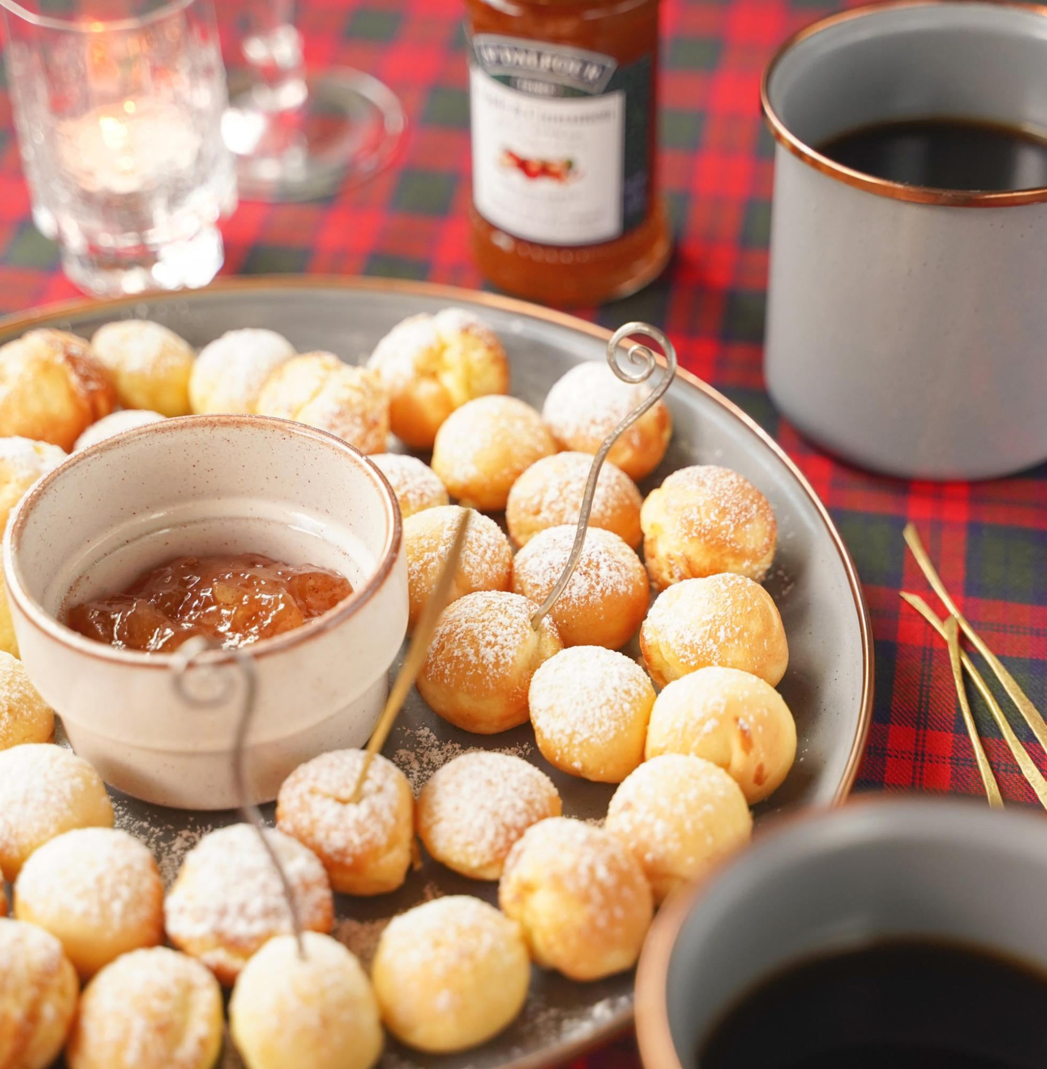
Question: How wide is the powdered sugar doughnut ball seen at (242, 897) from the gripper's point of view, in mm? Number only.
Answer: 39

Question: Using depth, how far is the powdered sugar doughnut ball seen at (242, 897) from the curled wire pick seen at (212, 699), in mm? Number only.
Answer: 49

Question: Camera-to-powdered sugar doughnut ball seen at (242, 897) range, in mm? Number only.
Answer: 500

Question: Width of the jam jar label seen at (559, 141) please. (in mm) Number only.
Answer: 64

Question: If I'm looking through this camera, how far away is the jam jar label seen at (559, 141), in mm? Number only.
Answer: 706

